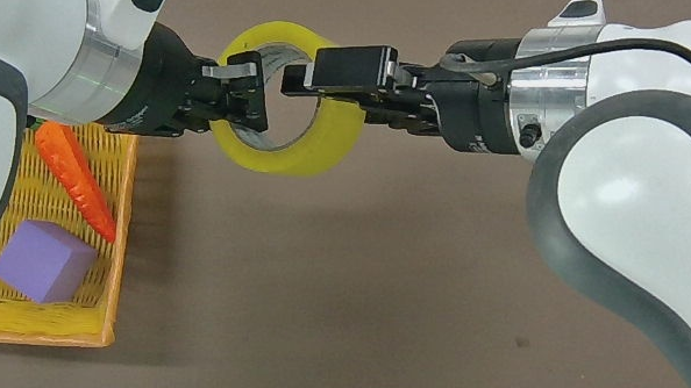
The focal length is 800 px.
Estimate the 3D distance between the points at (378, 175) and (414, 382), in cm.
22.1
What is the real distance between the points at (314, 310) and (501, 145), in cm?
40.9
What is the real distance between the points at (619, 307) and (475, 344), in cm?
52.0
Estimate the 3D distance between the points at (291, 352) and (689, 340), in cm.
58.3
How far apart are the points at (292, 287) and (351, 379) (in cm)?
11.4
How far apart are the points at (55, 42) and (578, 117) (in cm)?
26.1
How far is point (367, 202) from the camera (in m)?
0.846
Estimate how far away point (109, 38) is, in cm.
42.9
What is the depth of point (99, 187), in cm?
81.6
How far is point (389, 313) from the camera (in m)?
0.839
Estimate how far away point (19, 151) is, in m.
0.378
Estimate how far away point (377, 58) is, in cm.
48.9
